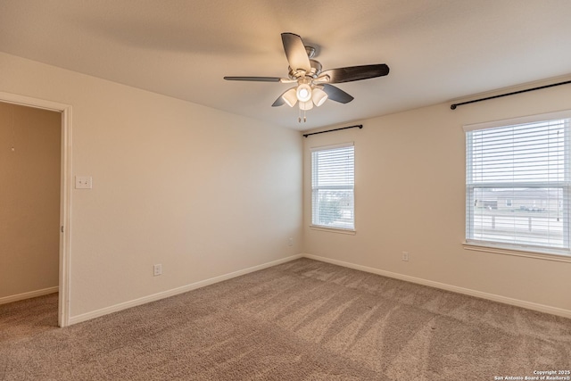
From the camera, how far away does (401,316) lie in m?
2.69

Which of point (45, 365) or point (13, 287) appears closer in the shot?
point (45, 365)

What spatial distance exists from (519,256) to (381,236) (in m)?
1.57

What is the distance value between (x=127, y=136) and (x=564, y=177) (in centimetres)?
457

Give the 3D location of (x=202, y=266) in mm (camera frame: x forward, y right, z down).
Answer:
(3547, -1116, 1015)

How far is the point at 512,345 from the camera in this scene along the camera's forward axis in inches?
85.4

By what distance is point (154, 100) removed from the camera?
3.11 m

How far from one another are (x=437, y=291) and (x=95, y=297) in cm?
389

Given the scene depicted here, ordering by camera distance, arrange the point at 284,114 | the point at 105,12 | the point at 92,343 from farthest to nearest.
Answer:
the point at 284,114, the point at 92,343, the point at 105,12

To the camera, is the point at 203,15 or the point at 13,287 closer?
the point at 203,15

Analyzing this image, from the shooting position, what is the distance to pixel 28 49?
216cm

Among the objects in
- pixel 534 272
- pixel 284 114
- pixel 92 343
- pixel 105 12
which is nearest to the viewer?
pixel 105 12

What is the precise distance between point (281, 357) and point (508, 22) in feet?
9.54

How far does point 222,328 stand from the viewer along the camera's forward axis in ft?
8.06

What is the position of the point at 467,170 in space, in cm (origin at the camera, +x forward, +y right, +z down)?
(324, 222, -24)

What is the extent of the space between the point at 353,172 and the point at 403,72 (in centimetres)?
199

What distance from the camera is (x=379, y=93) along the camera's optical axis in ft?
10.1

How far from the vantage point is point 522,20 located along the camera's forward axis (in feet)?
5.87

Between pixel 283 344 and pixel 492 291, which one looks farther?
pixel 492 291

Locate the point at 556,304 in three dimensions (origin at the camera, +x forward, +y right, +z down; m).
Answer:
(2.70, 2.76, 1.16)

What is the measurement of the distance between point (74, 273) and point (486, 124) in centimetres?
466

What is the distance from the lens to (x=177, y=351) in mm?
2117

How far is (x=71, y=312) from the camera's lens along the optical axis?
99.3 inches
